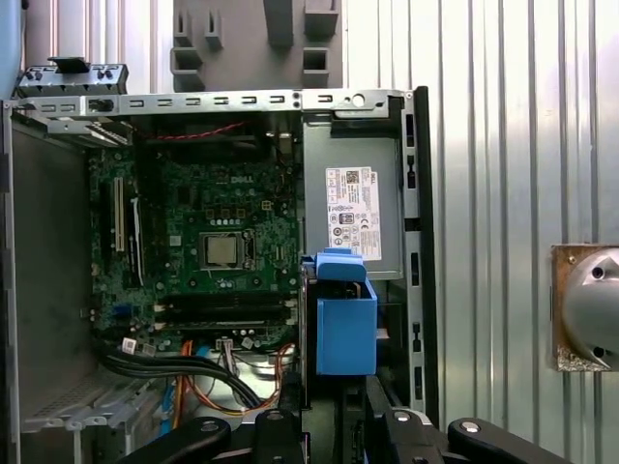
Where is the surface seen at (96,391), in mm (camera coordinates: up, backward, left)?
(-155, -378, 213)

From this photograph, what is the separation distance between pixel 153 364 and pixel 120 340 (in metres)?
0.084

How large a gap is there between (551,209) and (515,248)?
0.068 metres

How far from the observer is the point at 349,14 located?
47.6cm

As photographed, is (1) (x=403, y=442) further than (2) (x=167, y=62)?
No

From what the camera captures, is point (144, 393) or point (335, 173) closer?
point (335, 173)

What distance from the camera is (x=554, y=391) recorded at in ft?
1.567

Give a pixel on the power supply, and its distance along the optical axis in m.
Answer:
(352, 208), 0.314 m

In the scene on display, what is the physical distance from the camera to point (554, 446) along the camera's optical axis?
1.568ft

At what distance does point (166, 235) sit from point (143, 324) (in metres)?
0.107

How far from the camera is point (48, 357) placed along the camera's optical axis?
36.5cm

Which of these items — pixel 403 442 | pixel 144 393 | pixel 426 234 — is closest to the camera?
pixel 403 442

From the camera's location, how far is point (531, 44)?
48.1 centimetres

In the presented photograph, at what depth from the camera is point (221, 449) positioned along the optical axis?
10.0cm

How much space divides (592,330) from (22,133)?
0.621 meters

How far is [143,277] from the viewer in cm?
38.4

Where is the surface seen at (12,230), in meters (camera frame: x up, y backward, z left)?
(0.005, -0.296, 0.233)

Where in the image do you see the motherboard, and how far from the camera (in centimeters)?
(221, 242), 44.5 centimeters

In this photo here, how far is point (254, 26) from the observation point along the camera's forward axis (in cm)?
46.5
